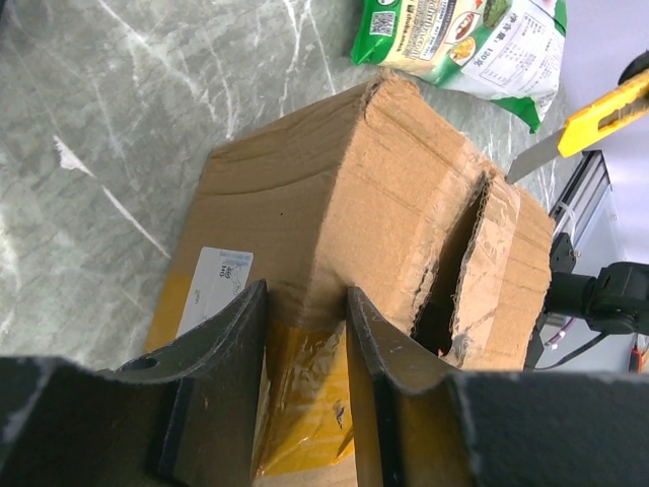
**Question:** To find the label at column 221, row 271 in the image after spotting the yellow utility knife at column 621, row 107, should I look left or right?
**Answer:** left

**Question:** In the horizontal range covered by the yellow utility knife at column 621, row 107 and the label at column 221, row 271, is the yellow utility knife at column 621, row 107 at the left or right end?
**Answer:** right

